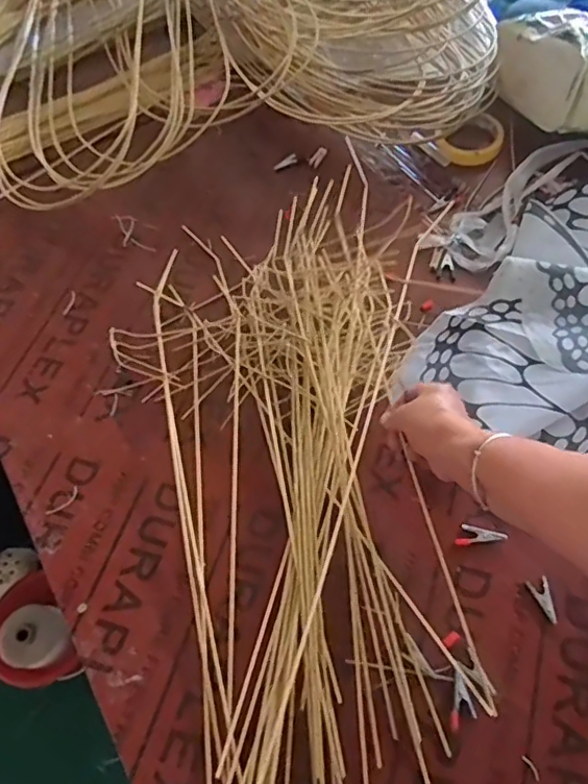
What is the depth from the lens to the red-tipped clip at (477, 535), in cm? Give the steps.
Edge pixels: (456, 537), (508, 537)
Physical span across the view: about 5.0 cm
Span in pixels = 508 - 456 = 52 px
Focal length: about 600 px
Depth = focal length * physical span / span in pixels = 600 * 5.0 / 52 = 57.7 cm
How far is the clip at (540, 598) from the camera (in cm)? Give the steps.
Edge pixels: (540, 577), (556, 624)
Physical span across the view: about 4.5 cm
Span in pixels = sqrt((556 - 540)^2 + (624 - 577)^2) = 50 px
Depth = focal length * physical span / span in pixels = 600 * 4.5 / 50 = 54.0 cm
